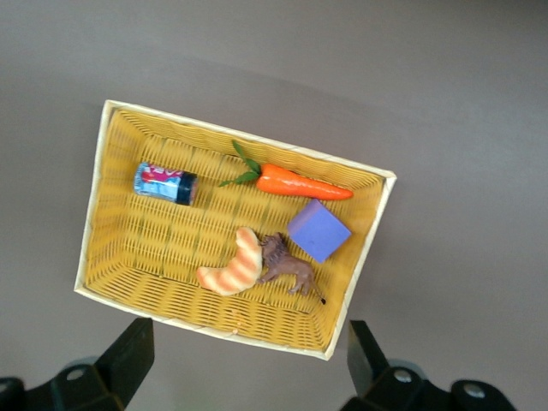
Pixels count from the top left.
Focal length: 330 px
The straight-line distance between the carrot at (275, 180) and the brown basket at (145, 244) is 23.0 cm.
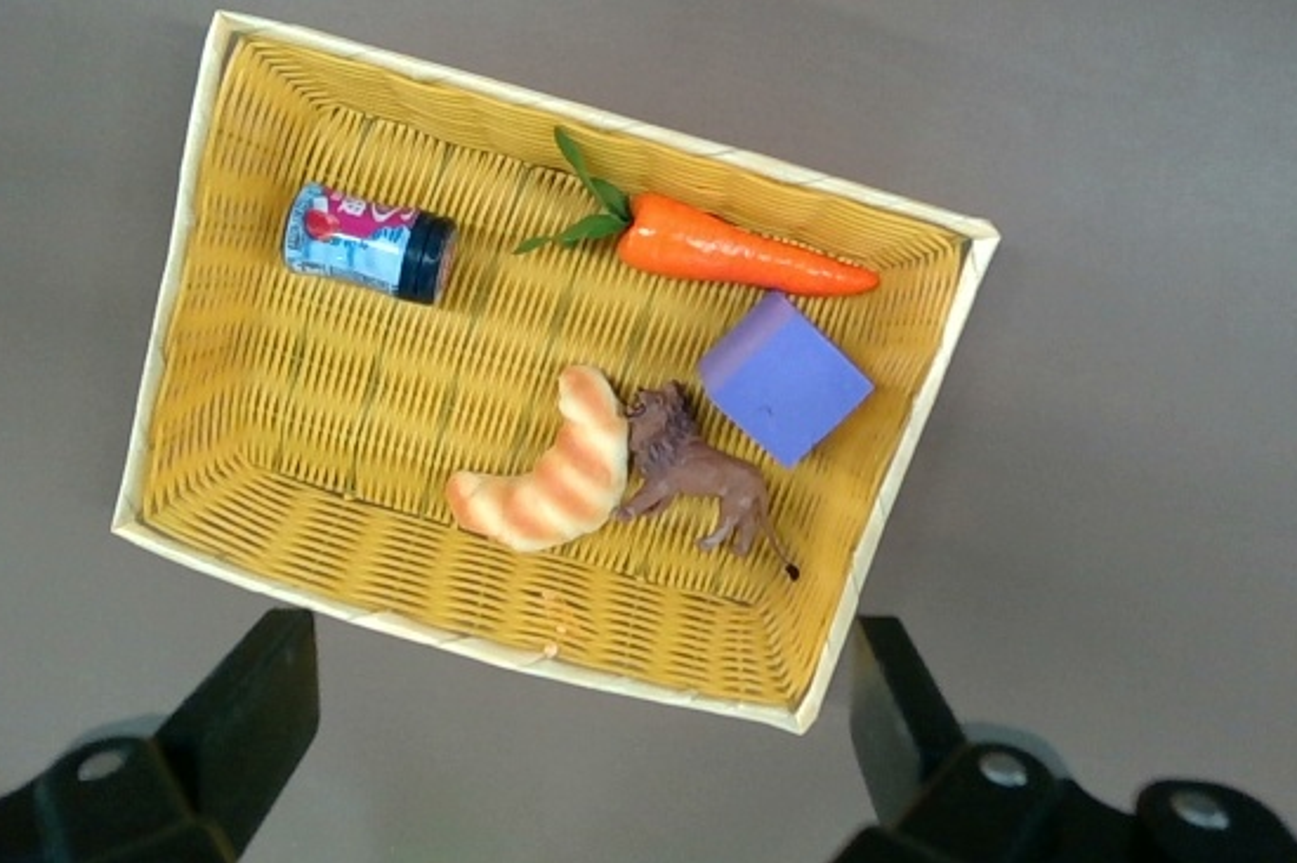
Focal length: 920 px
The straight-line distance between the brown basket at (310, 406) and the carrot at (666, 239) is 22.8 cm.
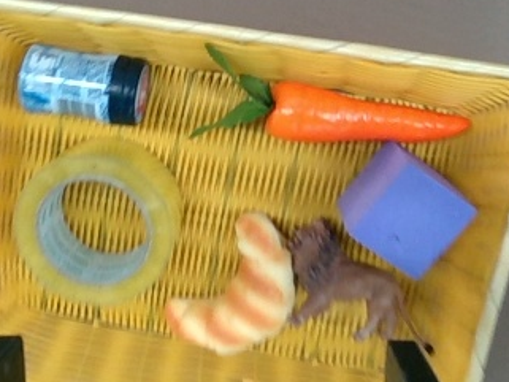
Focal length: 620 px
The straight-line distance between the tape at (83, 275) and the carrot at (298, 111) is 19.4 cm.
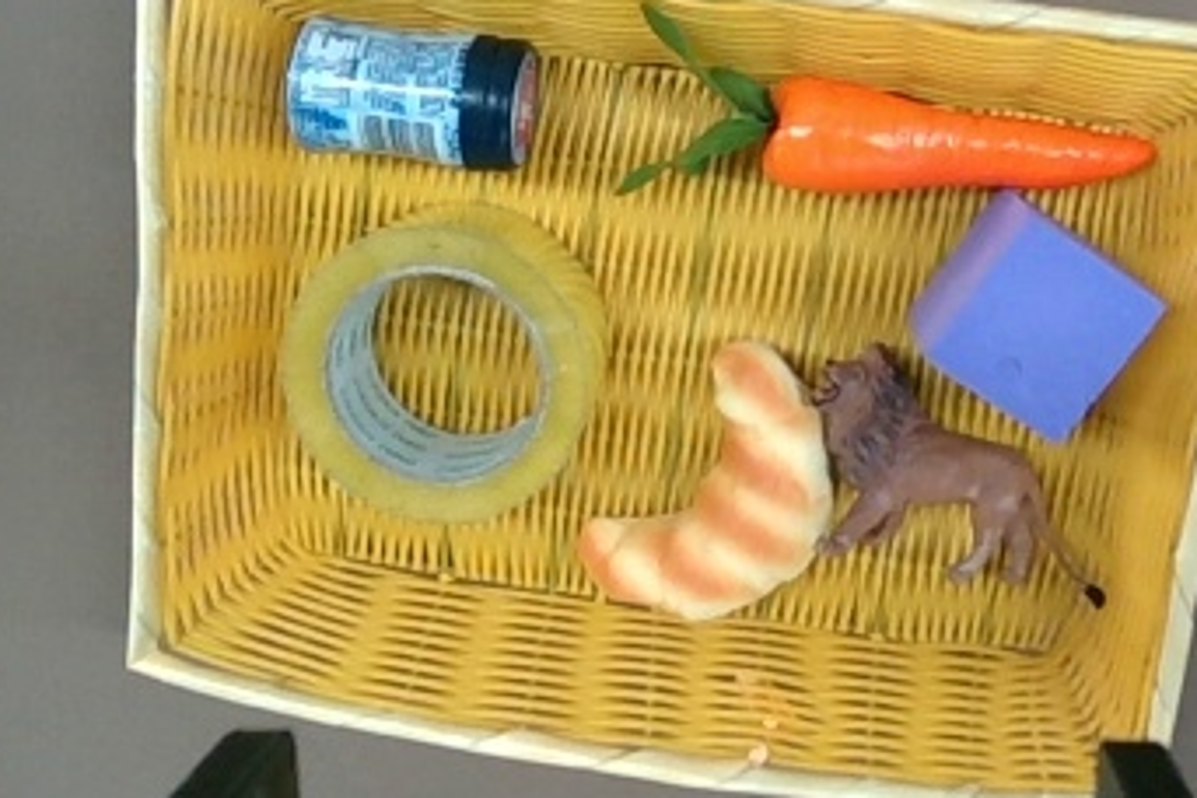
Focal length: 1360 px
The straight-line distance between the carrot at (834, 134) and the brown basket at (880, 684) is 21.8 cm.
